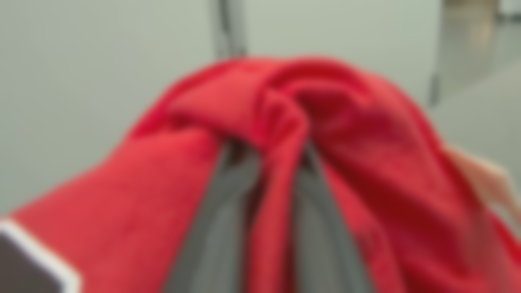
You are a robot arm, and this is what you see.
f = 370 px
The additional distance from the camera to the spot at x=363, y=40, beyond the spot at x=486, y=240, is 0.894 m.
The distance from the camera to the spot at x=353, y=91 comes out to 0.100 m.
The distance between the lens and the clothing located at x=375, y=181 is 0.104 m.
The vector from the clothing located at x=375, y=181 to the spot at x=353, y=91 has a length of 0.026 m.
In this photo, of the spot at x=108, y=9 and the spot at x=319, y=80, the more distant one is the spot at x=108, y=9.
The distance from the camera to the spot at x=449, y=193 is 0.116 m.
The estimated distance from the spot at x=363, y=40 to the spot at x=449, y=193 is 0.983 m.
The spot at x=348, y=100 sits 0.097 m from the camera.
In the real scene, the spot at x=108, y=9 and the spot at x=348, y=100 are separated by 0.558 m, point to point.
